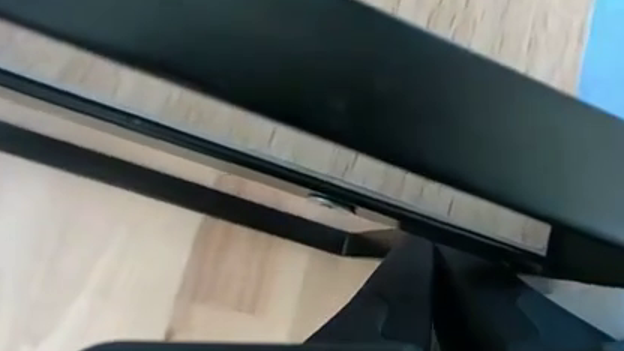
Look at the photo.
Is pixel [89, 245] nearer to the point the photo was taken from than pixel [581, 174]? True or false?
False
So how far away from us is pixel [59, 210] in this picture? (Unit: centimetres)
About 20.2 cm
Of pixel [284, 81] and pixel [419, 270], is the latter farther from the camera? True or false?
True
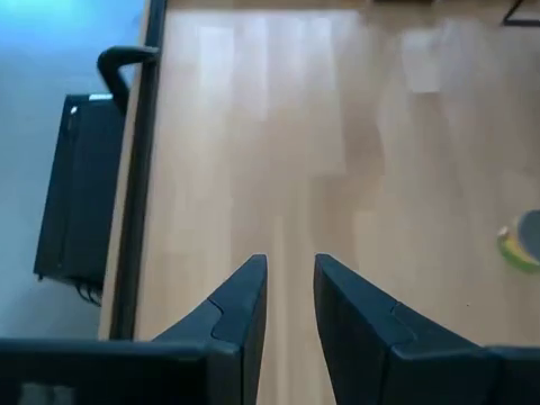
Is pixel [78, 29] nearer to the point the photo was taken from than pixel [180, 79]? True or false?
False
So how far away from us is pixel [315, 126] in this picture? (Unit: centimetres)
About 48.7 cm
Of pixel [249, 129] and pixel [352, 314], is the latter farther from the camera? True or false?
False
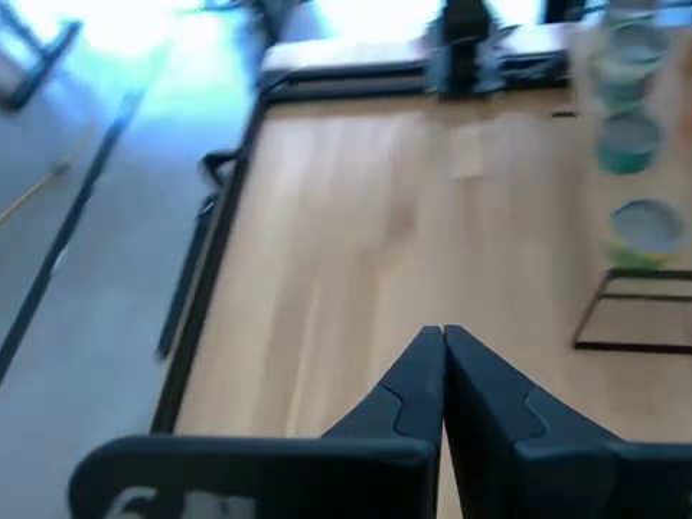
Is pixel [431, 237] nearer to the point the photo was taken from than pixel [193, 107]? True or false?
True
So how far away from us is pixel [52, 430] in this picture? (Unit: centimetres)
About 164.3 cm
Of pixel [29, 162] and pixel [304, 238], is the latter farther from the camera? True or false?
False
